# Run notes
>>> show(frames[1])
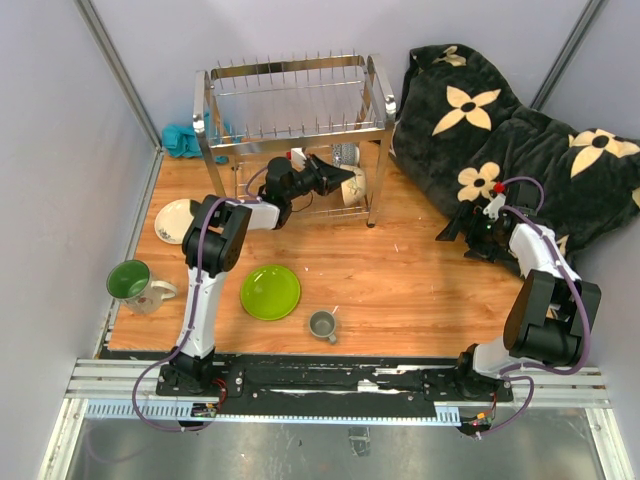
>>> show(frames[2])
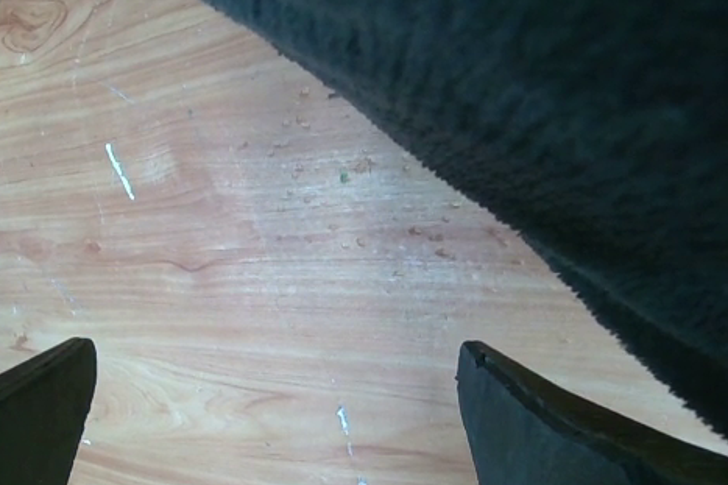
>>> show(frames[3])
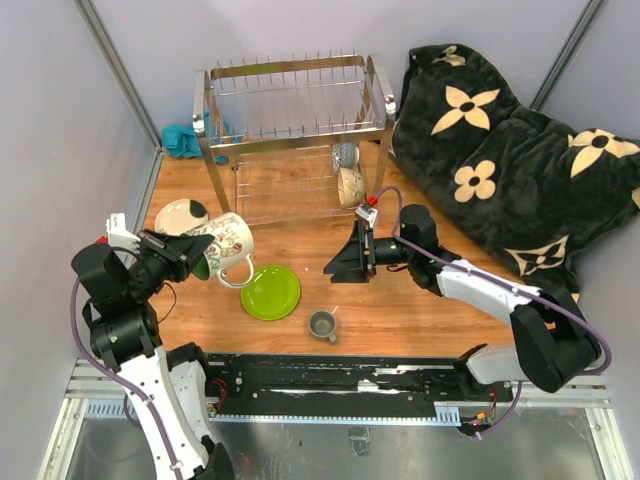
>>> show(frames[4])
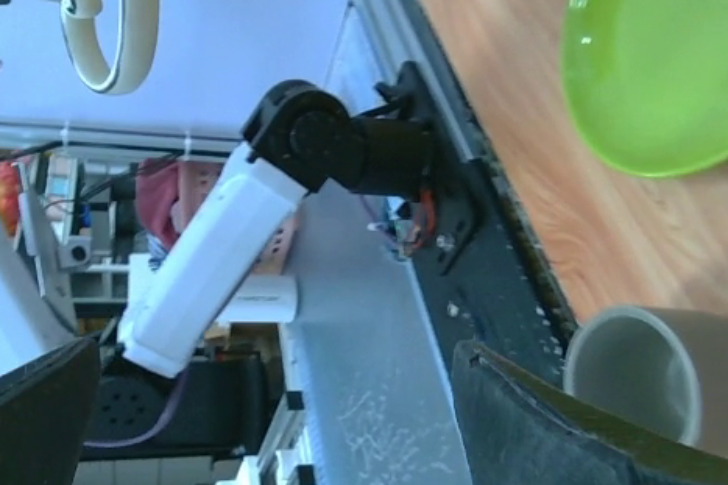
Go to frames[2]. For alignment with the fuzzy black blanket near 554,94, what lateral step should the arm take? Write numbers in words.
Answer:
Right by three centimetres
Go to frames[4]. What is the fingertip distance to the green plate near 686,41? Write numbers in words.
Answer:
Twenty-four centimetres
